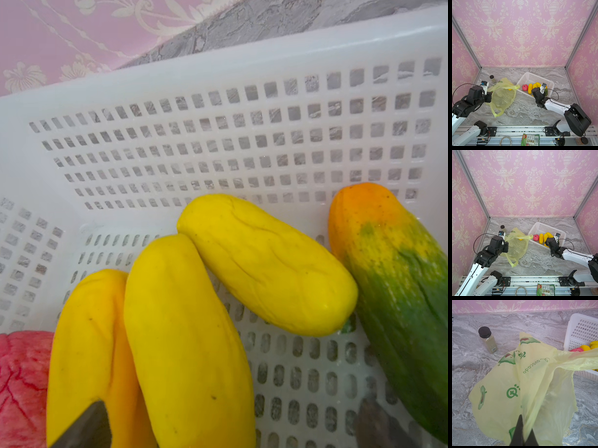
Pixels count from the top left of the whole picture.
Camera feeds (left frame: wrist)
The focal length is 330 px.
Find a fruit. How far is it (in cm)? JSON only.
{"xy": [190, 350], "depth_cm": 14.7}
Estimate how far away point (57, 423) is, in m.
0.161
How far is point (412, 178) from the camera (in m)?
0.196
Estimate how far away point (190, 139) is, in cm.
21.5
